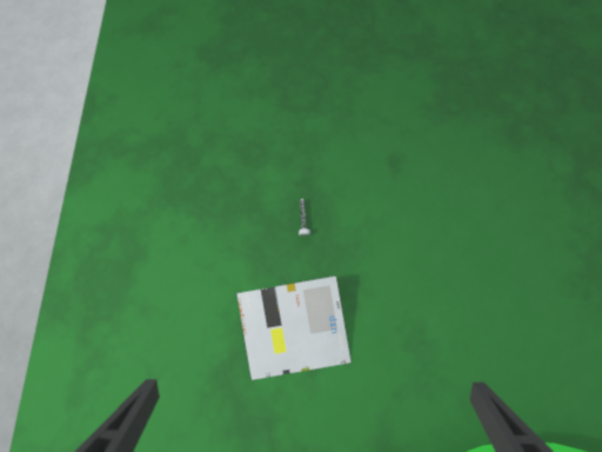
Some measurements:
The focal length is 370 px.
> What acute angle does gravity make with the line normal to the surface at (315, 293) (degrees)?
18
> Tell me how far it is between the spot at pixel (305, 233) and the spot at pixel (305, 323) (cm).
7.4
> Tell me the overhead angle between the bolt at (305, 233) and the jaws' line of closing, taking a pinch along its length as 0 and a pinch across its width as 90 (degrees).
86
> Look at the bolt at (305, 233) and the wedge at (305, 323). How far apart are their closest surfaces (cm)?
4.2
